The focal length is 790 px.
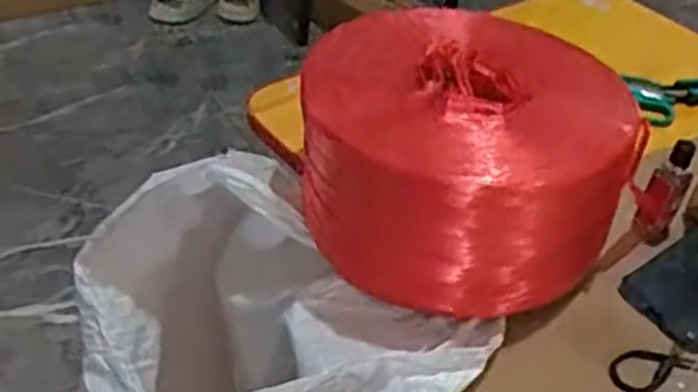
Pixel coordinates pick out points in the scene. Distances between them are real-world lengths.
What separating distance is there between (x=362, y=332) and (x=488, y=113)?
0.621 feet

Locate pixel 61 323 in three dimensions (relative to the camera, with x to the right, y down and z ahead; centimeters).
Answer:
(-49.9, 22.1, 138.3)

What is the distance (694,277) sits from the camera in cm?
64.7

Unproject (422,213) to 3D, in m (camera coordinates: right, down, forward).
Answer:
(0.051, 0.012, 0.547)

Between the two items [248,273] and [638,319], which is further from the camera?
[248,273]

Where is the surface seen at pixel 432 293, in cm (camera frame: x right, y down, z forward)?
(6.2, 7.2, 58.4)

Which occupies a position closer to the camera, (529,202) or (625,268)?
(529,202)

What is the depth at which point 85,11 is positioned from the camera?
6.329ft

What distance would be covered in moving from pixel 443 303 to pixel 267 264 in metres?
0.202

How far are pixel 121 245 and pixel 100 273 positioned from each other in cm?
3.9

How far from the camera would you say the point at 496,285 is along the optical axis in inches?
22.64

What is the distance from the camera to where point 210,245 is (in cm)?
78.5

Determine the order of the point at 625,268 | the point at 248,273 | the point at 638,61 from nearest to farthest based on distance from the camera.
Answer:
the point at 625,268 → the point at 248,273 → the point at 638,61

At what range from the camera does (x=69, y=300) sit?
4.605 feet

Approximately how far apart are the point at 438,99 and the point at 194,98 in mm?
1303

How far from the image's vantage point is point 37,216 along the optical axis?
5.047ft

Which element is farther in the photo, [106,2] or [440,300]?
[106,2]

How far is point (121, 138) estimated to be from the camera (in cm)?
171.7

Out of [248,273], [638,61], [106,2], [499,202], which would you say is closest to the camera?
[499,202]

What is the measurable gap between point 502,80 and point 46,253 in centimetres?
110.5

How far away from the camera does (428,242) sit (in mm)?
560

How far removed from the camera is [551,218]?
1.807 ft

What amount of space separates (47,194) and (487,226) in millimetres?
1299
